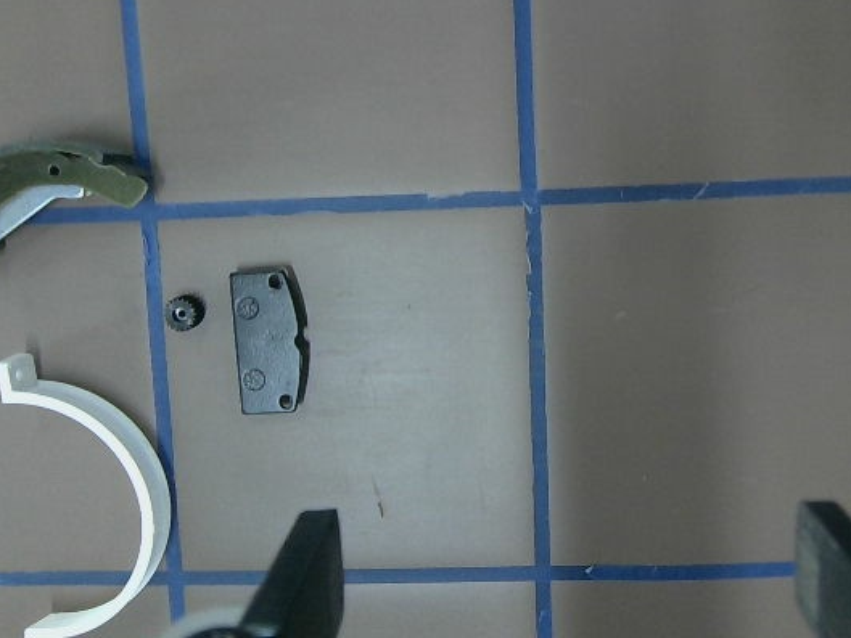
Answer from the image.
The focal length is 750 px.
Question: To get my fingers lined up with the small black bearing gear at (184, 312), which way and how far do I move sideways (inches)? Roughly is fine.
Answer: 8 inches to the left

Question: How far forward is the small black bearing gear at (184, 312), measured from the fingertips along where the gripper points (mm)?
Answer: 304 millimeters

